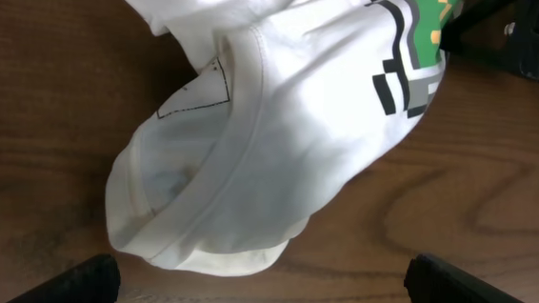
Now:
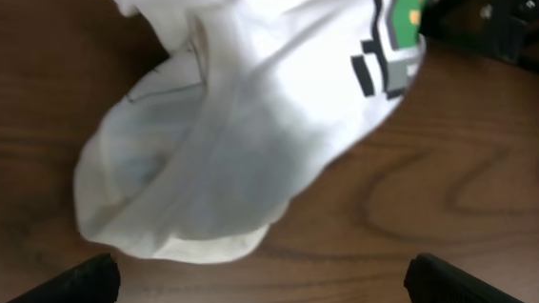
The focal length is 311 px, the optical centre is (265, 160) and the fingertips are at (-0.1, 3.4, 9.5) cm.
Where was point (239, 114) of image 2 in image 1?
[262, 132]
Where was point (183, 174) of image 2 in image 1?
[208, 188]
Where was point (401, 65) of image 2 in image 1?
[422, 83]
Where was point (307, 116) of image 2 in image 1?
[328, 134]
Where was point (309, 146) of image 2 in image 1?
[331, 163]
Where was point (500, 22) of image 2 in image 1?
[524, 39]
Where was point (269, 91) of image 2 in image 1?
[291, 110]
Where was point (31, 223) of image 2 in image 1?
[63, 231]
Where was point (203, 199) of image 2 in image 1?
[227, 213]
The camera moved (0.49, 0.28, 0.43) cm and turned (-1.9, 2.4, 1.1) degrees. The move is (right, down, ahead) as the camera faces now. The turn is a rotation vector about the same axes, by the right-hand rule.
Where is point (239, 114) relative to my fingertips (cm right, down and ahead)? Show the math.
Same point in image 1: (262, 132)
Lens distortion: small
Corrected for the turn = (262, 132) rotated by (1.9, -2.4, -1.1) degrees = (248, 122)
Parallax in x = 248 - 239 = 9 px, too small to triangulate
Estimated depth: about 15.5 cm
Right of the camera = (x - centre x) * depth / focal length = (239 - 265) * 15.5 / 311 = -1.3 cm
Down from the camera = (y - centre y) * depth / focal length = (114 - 160) * 15.5 / 311 = -2.3 cm
Offset = (right, down, depth) - fingertips = (-1.3, -2.3, 15.5) - (-0.1, 3.4, 9.5) = (-1.2, -5.7, 6.0) cm
Would the fingertips close on that exact spot? no
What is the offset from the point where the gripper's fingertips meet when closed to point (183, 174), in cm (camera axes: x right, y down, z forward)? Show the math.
Same point in image 1: (208, 188)
Lens distortion: small
Corrected for the turn = (208, 188) rotated by (1.9, -2.4, -1.1) degrees = (195, 179)
Parallax in x = 195 - 183 = 12 px
Pixels from centre = 195 - 265 = -70 px
Depth = (focal length * move right - pixels from centre * move ahead) / parallax = (311 * 0.49 - (-70) * 0.43) / 12 = (152.39 - (-30.1)) / 12 = 182.49 / 12 = 15.2 cm
Right of the camera = (x - centre x) * depth / focal length = (183 - 265) * 15.2 / 311 = -4.0 cm
Down from the camera = (y - centre y) * depth / focal length = (174 - 160) * 15.2 / 311 = 0.7 cm
Offset = (right, down, depth) - fingertips = (-4.0, 0.7, 15.2) - (-0.1, 3.4, 9.5) = (-3.9, -2.7, 5.7) cm
Would the fingertips close on that exact spot? no
